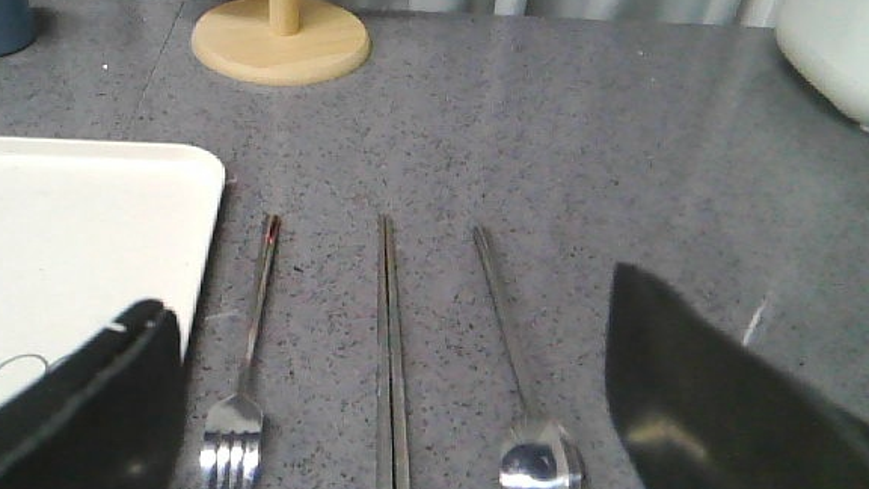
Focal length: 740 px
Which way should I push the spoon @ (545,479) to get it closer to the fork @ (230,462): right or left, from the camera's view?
left

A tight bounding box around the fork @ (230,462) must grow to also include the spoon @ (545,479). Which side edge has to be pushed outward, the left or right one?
right

